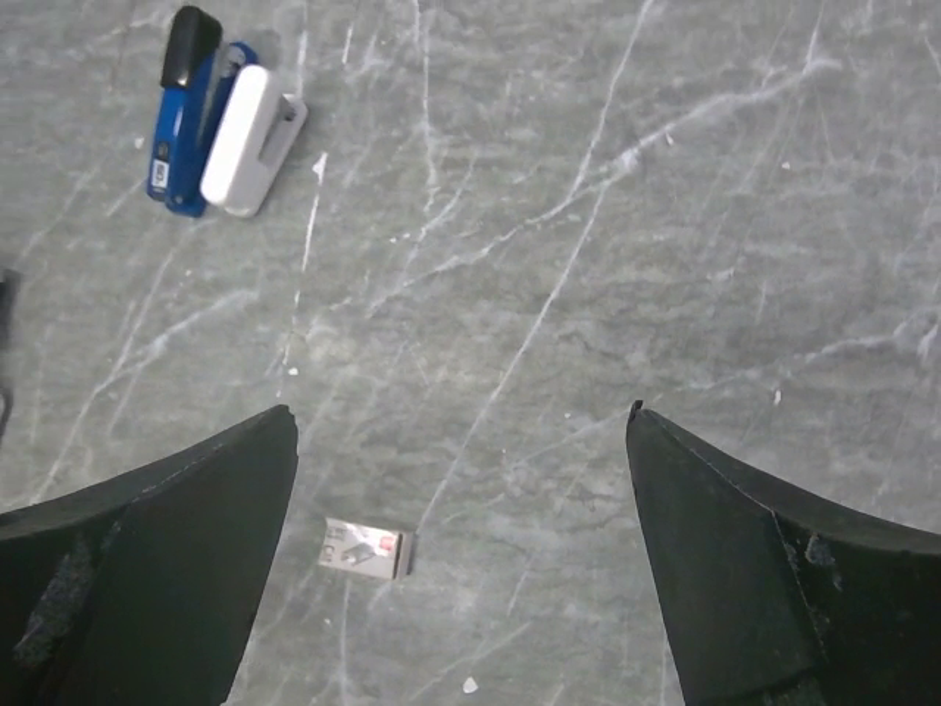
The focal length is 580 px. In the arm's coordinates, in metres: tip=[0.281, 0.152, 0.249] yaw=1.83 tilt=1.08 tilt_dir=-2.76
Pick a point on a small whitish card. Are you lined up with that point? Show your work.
Small whitish card: at (368, 550)
Going straight down, the gripper lands at: (561, 447)
Offset right in the picture ≈ -0.124 m
Offset up in the picture ≈ -0.065 m
Picture right, in the arm's axes = (cos(yaw), sin(yaw)) = (cos(1.83), sin(1.83)) = (-0.256, 0.967)
Picture up, in the arm's axes = (-sin(yaw), cos(yaw)) = (-0.967, -0.256)
Move = offset right × picture right + offset up × picture up = -0.124 × (-0.256, 0.967) + (-0.065) × (-0.967, -0.256) = (0.095, -0.103) m
Goal = tip + move = (0.281, 0.152) + (0.095, -0.103) = (0.376, 0.049) m
Length of the move = √(0.095² + (-0.103)²) = 0.140 m
Lined up (within 0.02 m)? 0.140 ≥ 0.02, so no
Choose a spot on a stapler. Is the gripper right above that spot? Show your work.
Stapler: at (262, 118)
Going straight down, the gripper lands at: (561, 447)
Offset right in the picture ≈ -0.205 m
Offset up in the picture ≈ 0.235 m
Picture right, in the arm's axes = (cos(yaw), sin(yaw)) = (cos(1.83), sin(1.83)) = (-0.256, 0.967)
Picture up, in the arm's axes = (-sin(yaw), cos(yaw)) = (-0.967, -0.256)
Move = offset right × picture right + offset up × picture up = -0.205 × (-0.256, 0.967) + 0.235 × (-0.967, -0.256) = (-0.175, -0.258) m
Goal = tip + move = (0.281, 0.152) + (-0.175, -0.258) = (0.106, -0.106) m
Length of the move = √((-0.175)² + (-0.258)²) = 0.312 m
Lined up (within 0.02 m)? 0.312 ≥ 0.02, so no
